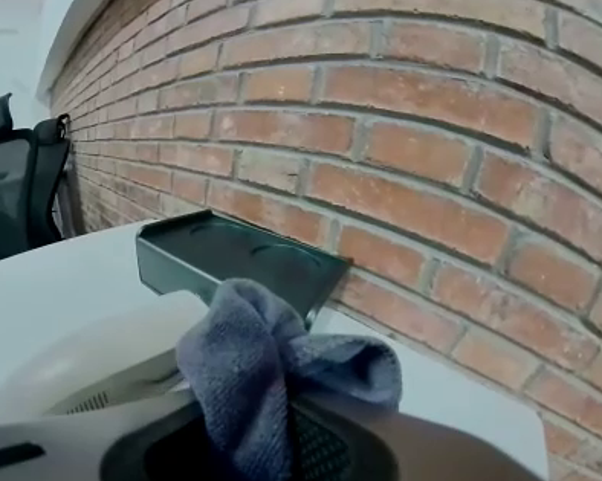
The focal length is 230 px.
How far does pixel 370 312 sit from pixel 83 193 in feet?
4.623

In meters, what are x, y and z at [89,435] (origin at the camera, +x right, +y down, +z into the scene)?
(-0.058, 0.055, 0.034)

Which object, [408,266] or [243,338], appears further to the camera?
[408,266]

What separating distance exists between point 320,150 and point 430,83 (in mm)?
142

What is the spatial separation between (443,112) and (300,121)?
163 millimetres

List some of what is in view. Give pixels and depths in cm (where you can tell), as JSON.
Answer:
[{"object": "cloth", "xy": [248, 364], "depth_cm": 7.6}, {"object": "telephone", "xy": [83, 358]}]

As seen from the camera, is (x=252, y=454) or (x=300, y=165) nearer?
(x=252, y=454)

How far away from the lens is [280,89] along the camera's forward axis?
28.6cm

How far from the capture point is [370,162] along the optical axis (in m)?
0.257

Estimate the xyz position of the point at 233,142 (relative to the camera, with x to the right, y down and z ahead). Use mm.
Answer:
(-102, -157, 345)

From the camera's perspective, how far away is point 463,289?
9.14 inches

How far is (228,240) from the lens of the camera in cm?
29.3

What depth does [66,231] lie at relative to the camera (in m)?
1.182

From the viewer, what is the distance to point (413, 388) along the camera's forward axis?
8.59 inches

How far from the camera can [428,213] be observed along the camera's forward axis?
0.239 meters

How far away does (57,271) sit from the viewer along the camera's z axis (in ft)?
0.798

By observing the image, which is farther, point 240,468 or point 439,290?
point 439,290
